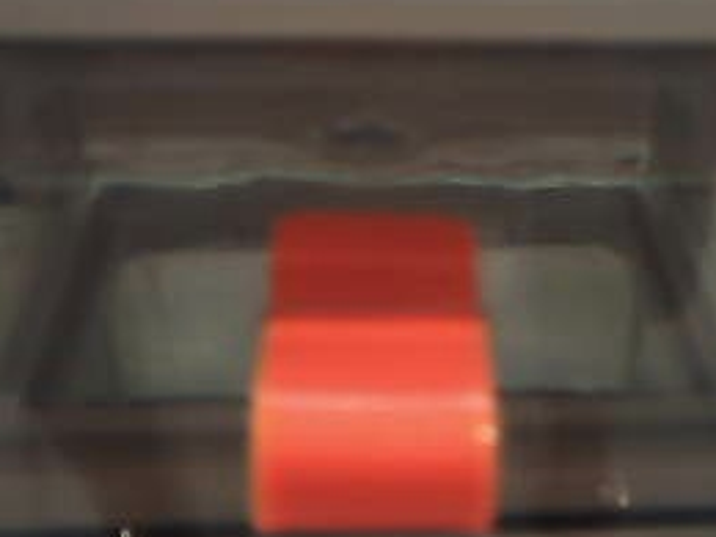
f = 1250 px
**Question:** What depth does the camera see the point at (172, 188) at?
1: 17 mm 2: 52 mm 3: 29 mm 4: 91 mm
**Answer:** 4: 91 mm

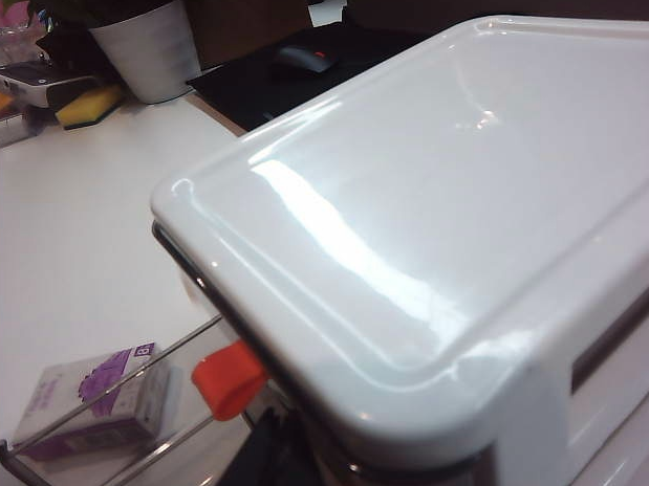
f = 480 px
**Question:** What depth does the camera see the point at (389, 410) at?
1: 40 mm 2: 74 mm
**Answer:** 2: 74 mm

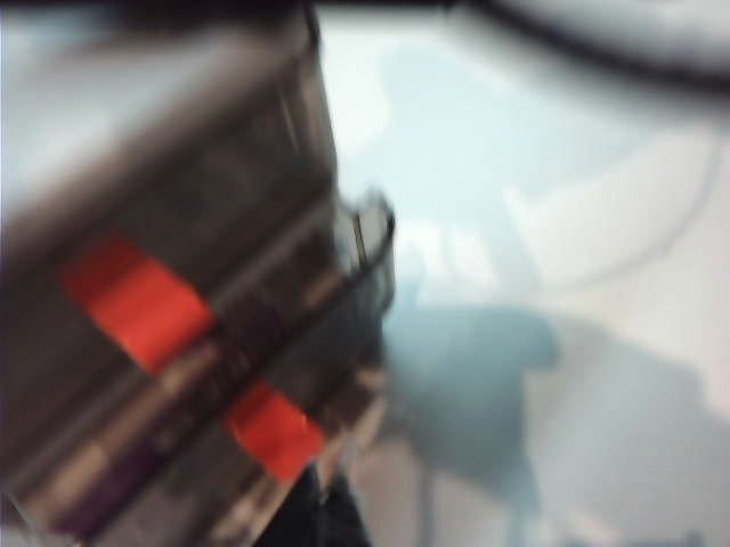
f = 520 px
**Question:** What depth does the camera see the point at (5, 246) at?
1: 76 mm 2: 543 mm 3: 146 mm 4: 282 mm
**Answer:** 1: 76 mm

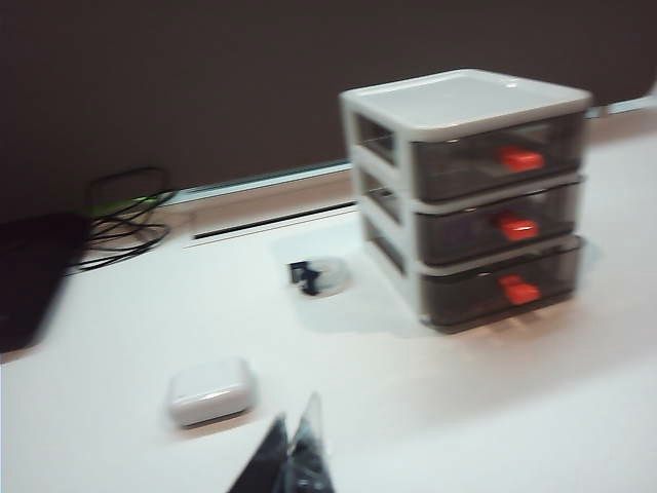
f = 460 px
**Question:** What depth does the camera see the point at (84, 394) at?
1: 595 mm 2: 342 mm
**Answer:** 2: 342 mm

